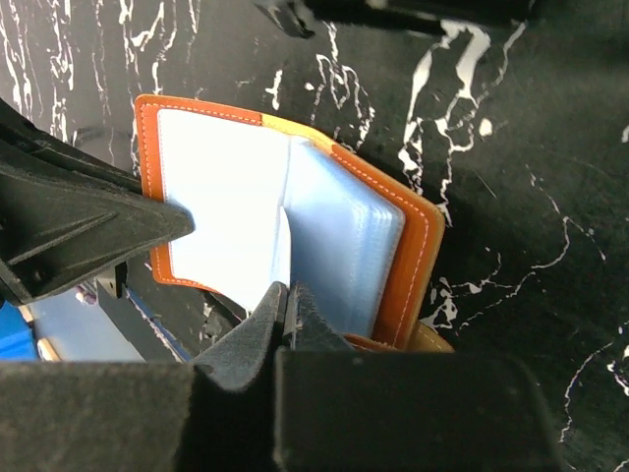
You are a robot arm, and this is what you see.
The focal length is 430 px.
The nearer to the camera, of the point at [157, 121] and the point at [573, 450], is the point at [573, 450].
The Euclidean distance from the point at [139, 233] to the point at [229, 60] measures 91 mm.
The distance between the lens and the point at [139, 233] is 202 mm.
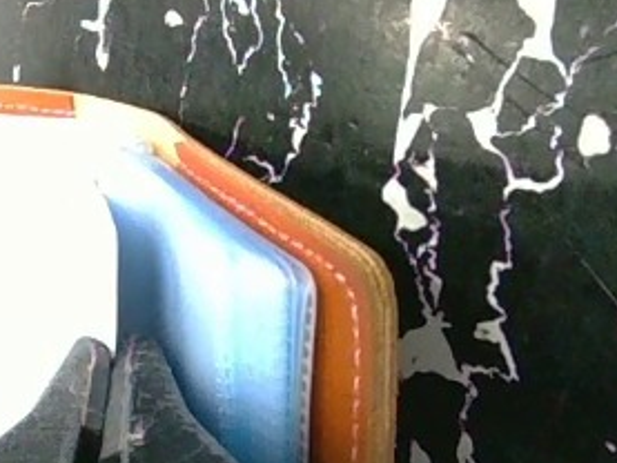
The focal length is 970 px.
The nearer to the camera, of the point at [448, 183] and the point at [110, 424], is the point at [110, 424].
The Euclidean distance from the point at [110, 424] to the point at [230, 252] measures 34 mm.
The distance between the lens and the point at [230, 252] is 130 mm.
